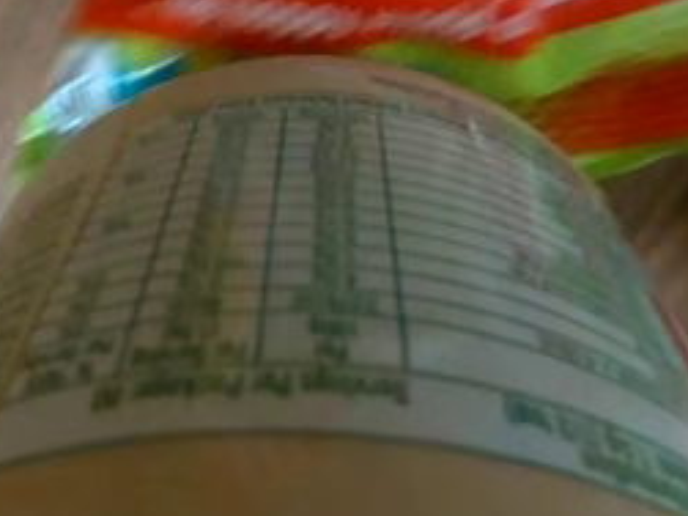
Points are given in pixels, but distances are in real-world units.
The estimated distance from the point at (264, 264) to the point at (629, 61) is 46 millimetres.
The point at (450, 377) has a depth from the camera of 57 millimetres.
In this image, the depth of the point at (629, 61) is roughly 87 millimetres.
In this image, the depth of the point at (418, 284) is roughly 62 millimetres.
The point at (618, 413) is at a depth of 61 millimetres.
Looking at the point at (264, 264) and the point at (497, 61), what sits nearer the lens is the point at (264, 264).
The range from the camera to the point at (160, 281) is 62 millimetres.
From the point at (418, 284) to the point at (618, 413) it is 16 millimetres.
